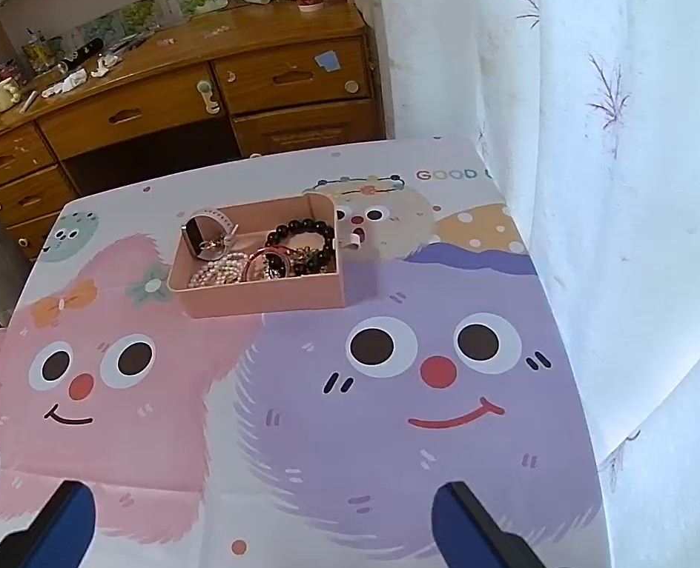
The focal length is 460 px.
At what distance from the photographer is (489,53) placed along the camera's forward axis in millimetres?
436

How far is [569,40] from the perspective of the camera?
0.266 m

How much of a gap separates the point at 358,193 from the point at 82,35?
4.356 ft

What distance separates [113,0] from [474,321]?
4.888 feet

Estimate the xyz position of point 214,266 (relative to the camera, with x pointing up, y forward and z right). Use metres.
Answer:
(0.021, 0.500, -0.152)

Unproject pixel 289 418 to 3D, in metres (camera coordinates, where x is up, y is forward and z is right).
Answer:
(-0.115, 0.375, -0.051)

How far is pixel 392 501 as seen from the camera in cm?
32.1

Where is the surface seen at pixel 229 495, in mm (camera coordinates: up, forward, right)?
(-172, 331, -95)

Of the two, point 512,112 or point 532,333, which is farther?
point 512,112

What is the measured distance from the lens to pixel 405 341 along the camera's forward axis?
42.0 centimetres

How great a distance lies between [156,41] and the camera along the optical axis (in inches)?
41.64

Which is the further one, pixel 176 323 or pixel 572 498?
pixel 176 323

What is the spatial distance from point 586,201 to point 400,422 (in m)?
0.235

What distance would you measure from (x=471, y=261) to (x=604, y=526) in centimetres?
29.5

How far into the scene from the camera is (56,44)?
3.913 ft

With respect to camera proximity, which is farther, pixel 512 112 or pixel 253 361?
pixel 512 112

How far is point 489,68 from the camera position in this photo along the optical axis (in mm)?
450

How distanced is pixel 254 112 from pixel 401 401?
852 mm

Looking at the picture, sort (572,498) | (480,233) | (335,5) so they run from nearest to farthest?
(572,498) → (480,233) → (335,5)

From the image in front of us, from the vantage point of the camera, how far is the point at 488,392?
0.377 m

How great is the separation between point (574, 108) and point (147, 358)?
0.453 meters

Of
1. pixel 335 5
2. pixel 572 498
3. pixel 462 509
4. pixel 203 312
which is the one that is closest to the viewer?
pixel 462 509

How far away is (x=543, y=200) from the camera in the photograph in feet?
1.295
